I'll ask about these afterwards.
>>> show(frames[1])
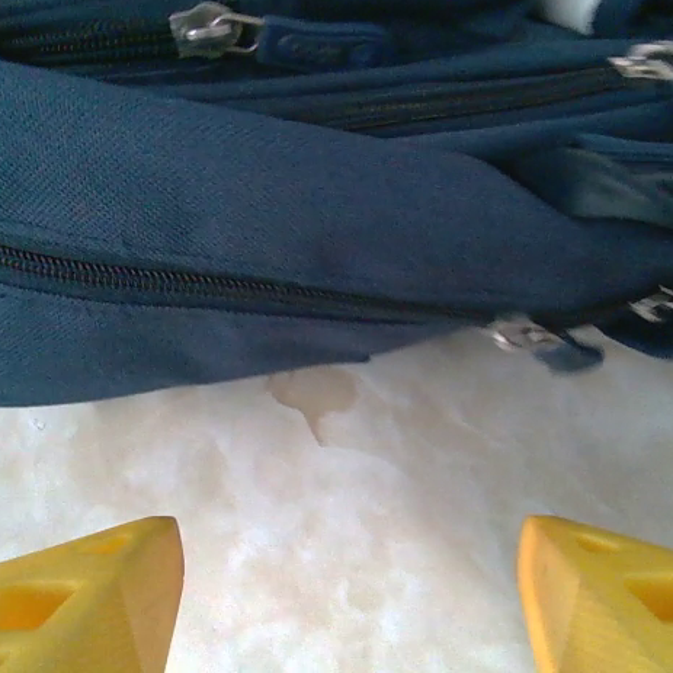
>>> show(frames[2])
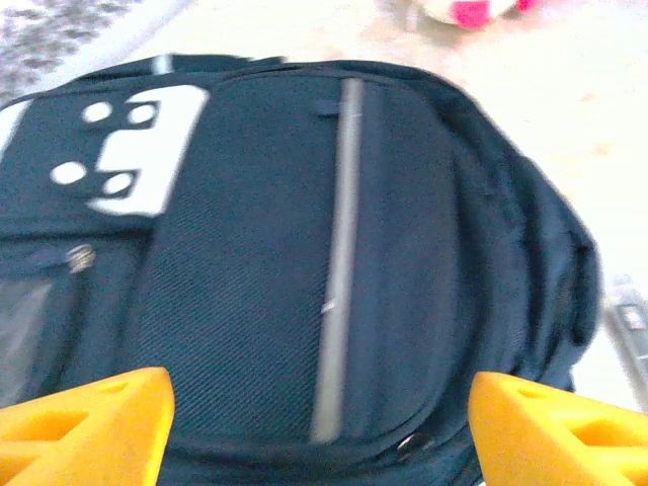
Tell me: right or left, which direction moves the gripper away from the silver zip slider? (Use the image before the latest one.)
Right.
